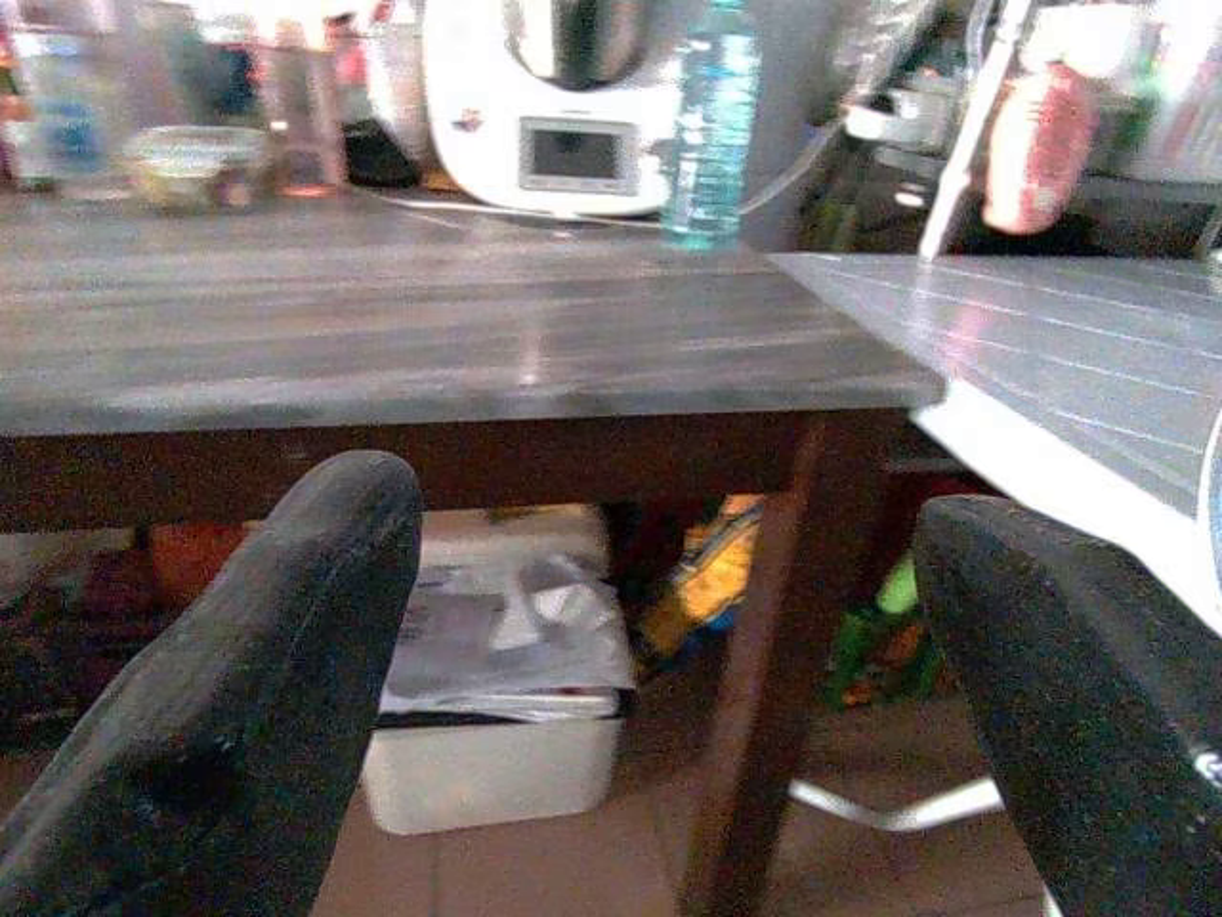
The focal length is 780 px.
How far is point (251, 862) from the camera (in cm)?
6.2
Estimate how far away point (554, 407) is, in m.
0.426
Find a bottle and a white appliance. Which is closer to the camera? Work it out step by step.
Bottle: pixel (718, 48), depth ≈ 65.0 cm
White appliance: pixel (527, 144), depth ≈ 76.2 cm
Comparison: 65.0 < 76.2
Closer to the camera: bottle
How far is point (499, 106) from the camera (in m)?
0.765
